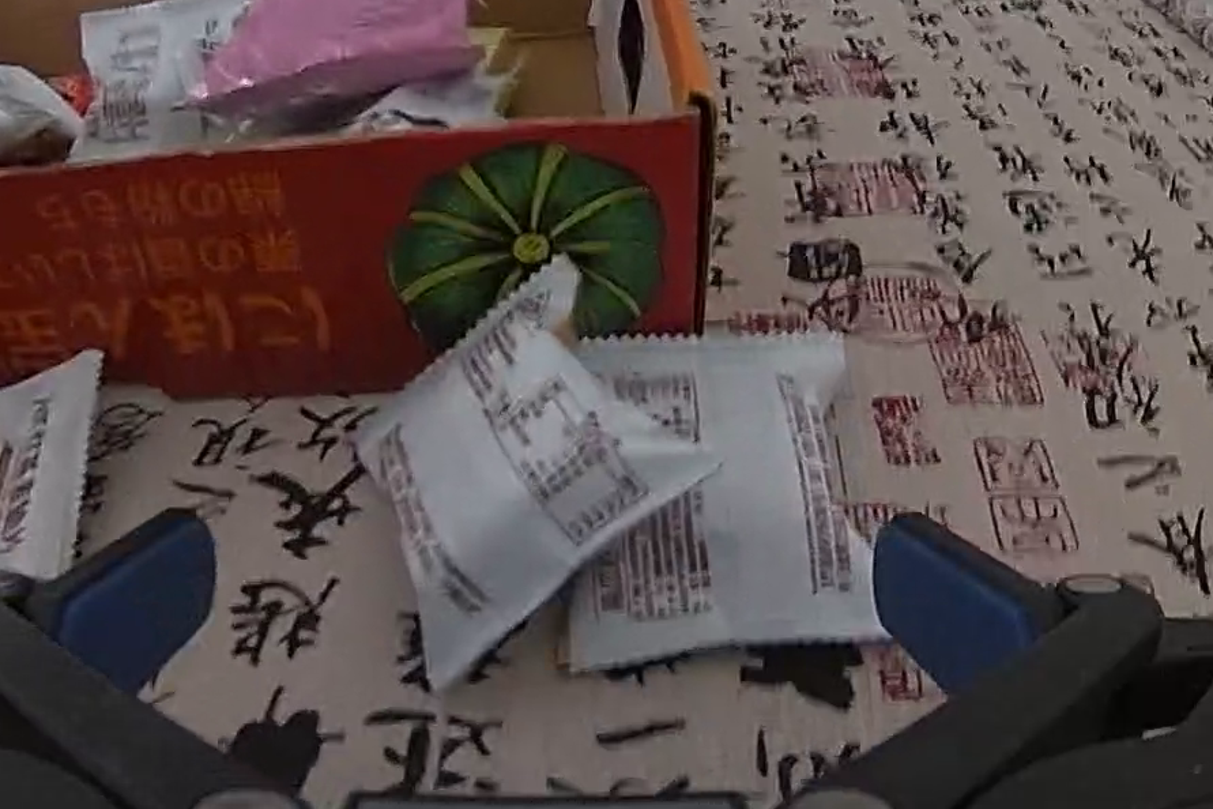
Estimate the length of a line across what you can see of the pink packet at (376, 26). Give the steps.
Actual size ~ 6.6 cm
Opposite edges: (214, 53), (468, 11)
Apparent size = sqrt((468 - 214)**2 + (53 - 11)**2) = 257 px
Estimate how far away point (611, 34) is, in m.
0.36
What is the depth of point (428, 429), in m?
0.18
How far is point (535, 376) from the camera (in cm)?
17.7
